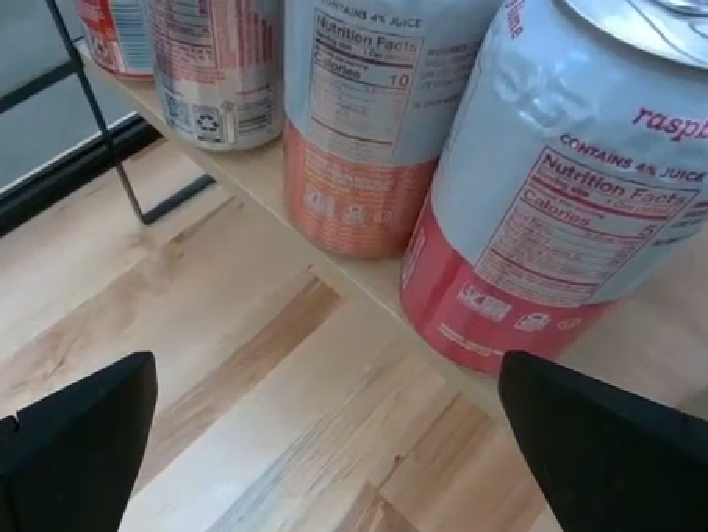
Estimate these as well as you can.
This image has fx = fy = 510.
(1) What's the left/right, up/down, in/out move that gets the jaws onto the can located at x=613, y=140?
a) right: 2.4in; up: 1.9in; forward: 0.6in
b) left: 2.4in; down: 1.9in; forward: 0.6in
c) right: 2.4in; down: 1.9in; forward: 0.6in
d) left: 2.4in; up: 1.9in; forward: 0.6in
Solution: a) right: 2.4in; up: 1.9in; forward: 0.6in
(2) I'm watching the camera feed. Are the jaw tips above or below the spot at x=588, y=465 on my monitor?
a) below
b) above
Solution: b) above
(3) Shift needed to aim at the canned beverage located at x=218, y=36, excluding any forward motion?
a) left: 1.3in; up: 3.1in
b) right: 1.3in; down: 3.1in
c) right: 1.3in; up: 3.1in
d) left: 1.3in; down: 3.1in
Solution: a) left: 1.3in; up: 3.1in
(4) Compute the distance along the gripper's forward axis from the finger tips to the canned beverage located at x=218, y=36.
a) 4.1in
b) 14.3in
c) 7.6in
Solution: a) 4.1in
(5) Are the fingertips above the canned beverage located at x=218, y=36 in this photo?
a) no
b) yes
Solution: a) no
